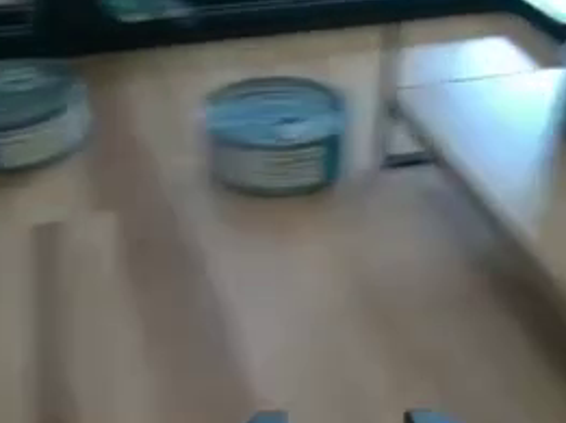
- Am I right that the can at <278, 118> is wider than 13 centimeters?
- no
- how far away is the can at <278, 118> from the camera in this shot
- From the lens, the can at <278, 118> is about 0.400 meters away.
